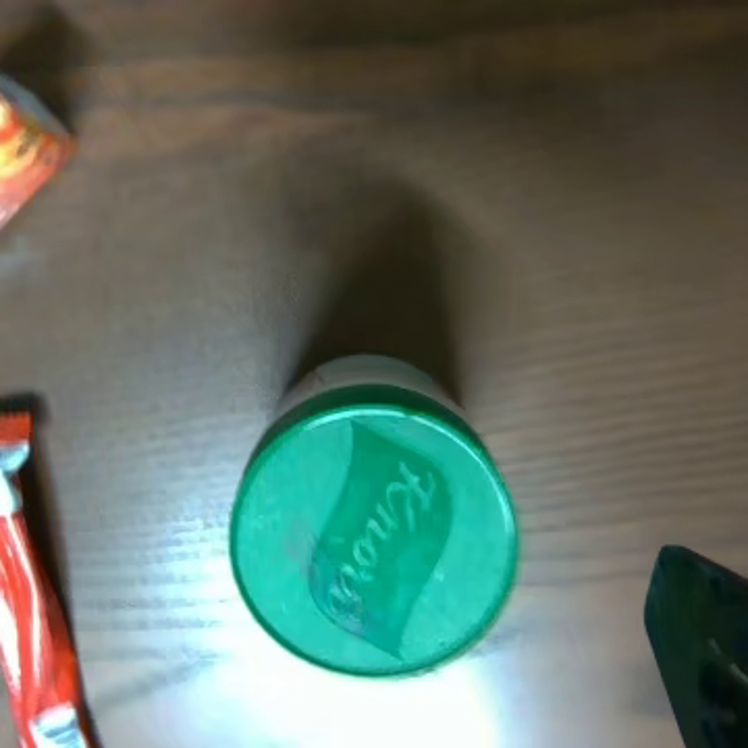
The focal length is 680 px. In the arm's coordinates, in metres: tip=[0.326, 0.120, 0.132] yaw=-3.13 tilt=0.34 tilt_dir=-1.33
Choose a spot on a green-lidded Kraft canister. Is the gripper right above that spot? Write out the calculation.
Green-lidded Kraft canister: pixel (375, 545)
Going straight down, the gripper lands at: (314, 504)
Offset right in the image: about 0.013 m
Offset up in the image: about -0.009 m
Image right, in the arm's axes = (cos(yaw), sin(yaw)) = (cos(-3.13), sin(-3.13)) = (-1.000, -0.012)
Image up, in the arm's axes = (-sin(yaw), cos(yaw)) = (0.012, -1.000)
Move = offset right * image right + offset up * image up = 0.013 * (-1.000, -0.012) + (-0.009) * (0.012, -1.000) = (-0.013, 0.009) m
Goal = tip + move = (0.326, 0.120) + (-0.013, 0.009) = (0.313, 0.129) m
Distance to move = sqrt((-0.013)^2 + 0.009^2) = 0.016 m
Lined up (within 0.02 m)? 0.016 < 0.02, so yes
